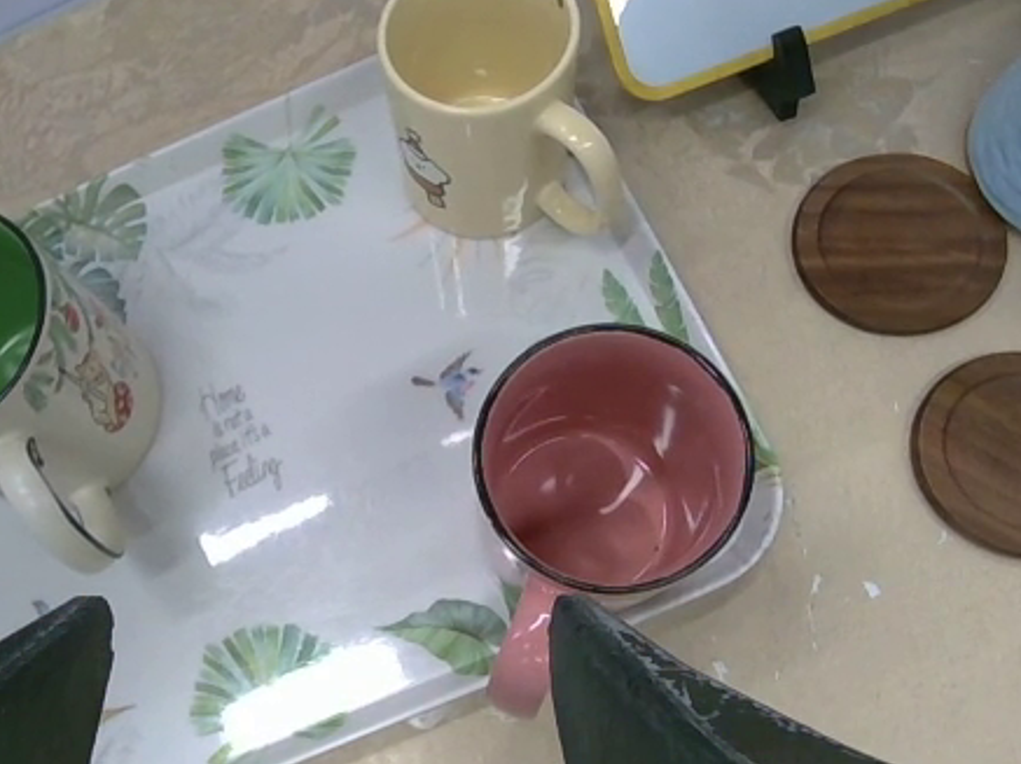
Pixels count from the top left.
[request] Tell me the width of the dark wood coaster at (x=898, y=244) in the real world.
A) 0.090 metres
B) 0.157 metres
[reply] A)
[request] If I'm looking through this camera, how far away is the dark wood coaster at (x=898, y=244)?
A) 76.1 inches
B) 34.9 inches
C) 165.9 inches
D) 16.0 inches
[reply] D)
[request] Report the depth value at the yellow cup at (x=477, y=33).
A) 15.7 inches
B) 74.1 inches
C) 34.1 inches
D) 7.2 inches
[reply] A)
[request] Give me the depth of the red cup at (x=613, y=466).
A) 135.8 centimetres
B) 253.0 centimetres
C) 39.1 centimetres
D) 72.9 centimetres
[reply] C)
